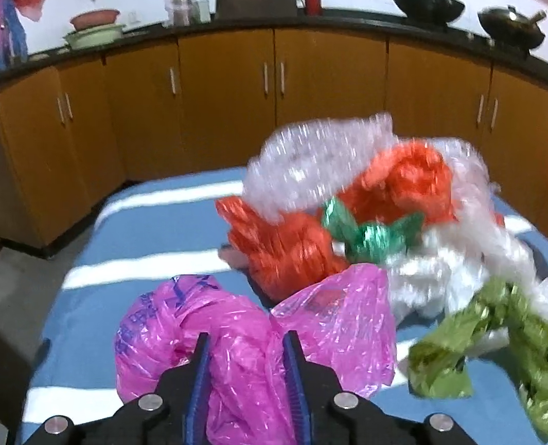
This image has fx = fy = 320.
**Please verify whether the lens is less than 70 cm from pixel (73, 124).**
No

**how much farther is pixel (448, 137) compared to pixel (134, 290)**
74.7 cm

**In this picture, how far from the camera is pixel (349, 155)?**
22.2 cm

